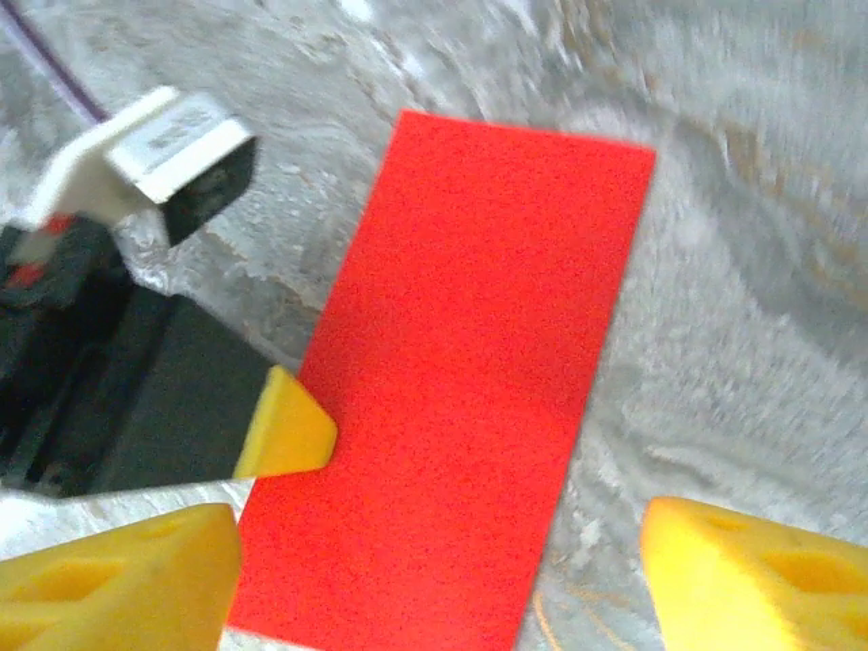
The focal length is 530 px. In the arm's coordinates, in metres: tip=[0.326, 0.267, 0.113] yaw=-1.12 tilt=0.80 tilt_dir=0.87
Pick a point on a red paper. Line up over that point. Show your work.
Red paper: pixel (456, 345)
Where the gripper would land: (550, 501)
Offset right in the picture ≈ -0.030 m
Offset up in the picture ≈ 0.057 m
Picture right, in the arm's axes = (cos(yaw), sin(yaw)) = (cos(-1.12), sin(-1.12)) = (0.436, -0.900)
Picture up, in the arm's axes = (-sin(yaw), cos(yaw)) = (0.900, 0.436)
Move = offset right × picture right + offset up × picture up = -0.030 × (0.436, -0.900) + 0.057 × (0.900, 0.436) = (0.038, 0.052) m
Goal = tip + move = (0.326, 0.267) + (0.038, 0.052) = (0.364, 0.319) m
Length of the move = √(0.038² + 0.052²) = 0.064 m
Lined up already (within 0.02 m)? 0.064 ≥ 0.02, so no
